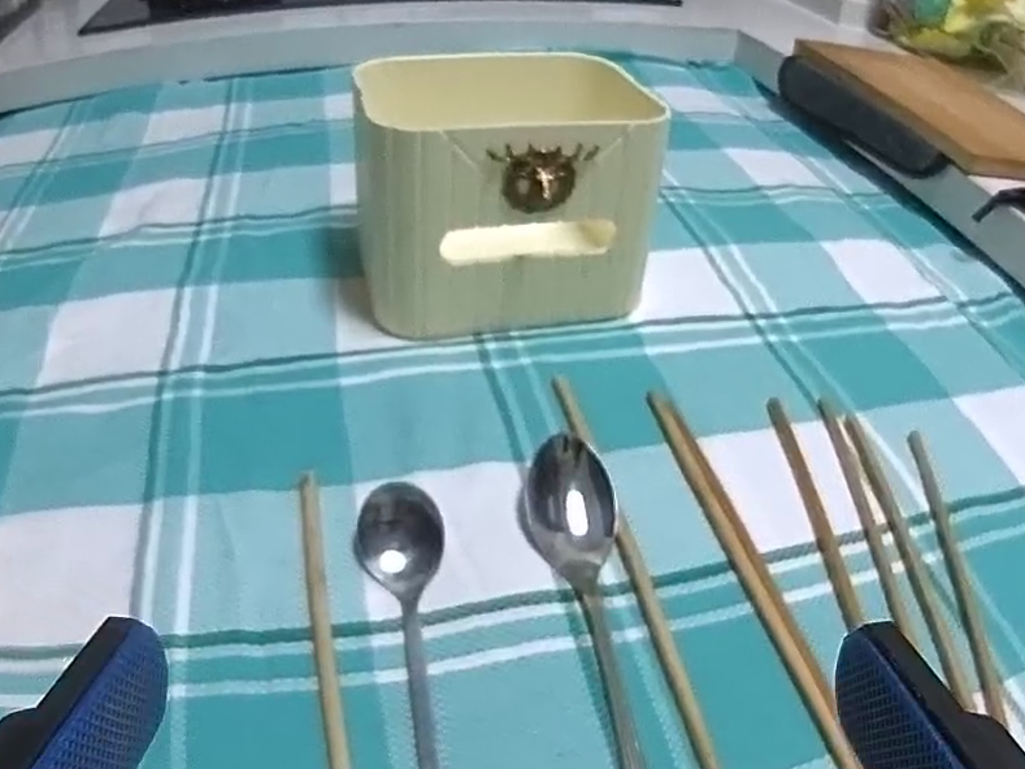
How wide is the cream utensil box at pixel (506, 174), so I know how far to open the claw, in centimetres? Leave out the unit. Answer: 15.9
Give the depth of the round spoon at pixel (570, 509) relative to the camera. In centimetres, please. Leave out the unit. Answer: 32.7
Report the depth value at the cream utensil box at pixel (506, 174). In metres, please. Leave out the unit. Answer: 0.386
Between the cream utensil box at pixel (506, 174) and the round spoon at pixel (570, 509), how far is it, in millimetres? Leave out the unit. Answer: 169
